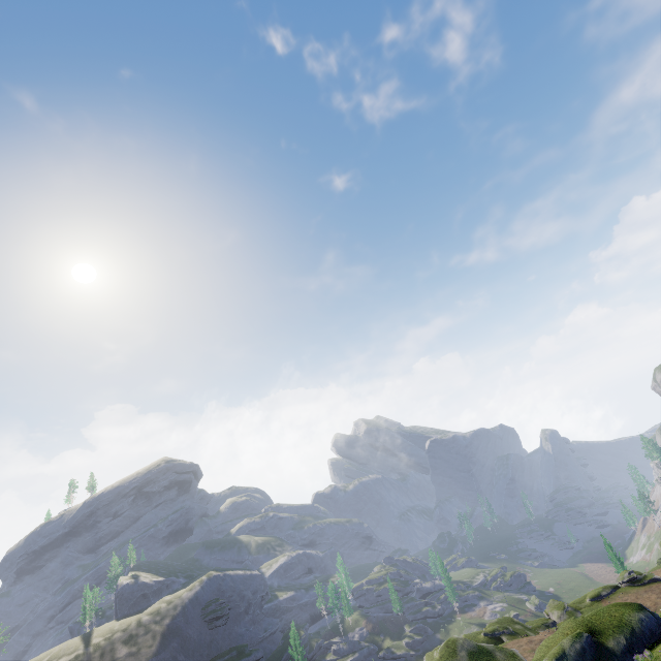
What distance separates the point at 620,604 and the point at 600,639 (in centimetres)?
372

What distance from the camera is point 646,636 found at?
25156 millimetres

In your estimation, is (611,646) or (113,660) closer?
(611,646)

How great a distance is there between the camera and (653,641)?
2505 cm

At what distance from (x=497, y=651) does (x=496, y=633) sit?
22.0 metres

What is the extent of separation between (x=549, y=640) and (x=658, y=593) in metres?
39.4

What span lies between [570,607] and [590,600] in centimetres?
384

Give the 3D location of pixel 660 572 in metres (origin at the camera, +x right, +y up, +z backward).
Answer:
(60.47, -44.38, -60.56)

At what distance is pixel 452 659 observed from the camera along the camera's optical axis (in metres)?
30.4

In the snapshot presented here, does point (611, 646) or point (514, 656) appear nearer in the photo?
point (611, 646)

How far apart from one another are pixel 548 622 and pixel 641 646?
109ft

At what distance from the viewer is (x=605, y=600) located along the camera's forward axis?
169ft

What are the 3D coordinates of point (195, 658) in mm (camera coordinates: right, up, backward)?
(-31274, -76088, -76688)

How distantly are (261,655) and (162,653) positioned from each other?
72.8 ft

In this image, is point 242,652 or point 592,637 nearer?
point 592,637

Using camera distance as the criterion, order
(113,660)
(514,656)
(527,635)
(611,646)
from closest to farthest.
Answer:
(611,646), (514,656), (527,635), (113,660)

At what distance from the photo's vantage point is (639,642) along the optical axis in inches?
986

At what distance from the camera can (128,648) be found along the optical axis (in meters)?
73.6

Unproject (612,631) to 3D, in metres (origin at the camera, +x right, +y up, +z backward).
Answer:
(22.28, -23.74, -26.06)

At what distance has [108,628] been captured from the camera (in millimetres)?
78750

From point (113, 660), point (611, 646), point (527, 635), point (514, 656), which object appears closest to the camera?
point (611, 646)

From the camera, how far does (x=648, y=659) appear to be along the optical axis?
24.0m

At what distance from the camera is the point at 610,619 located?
2678cm
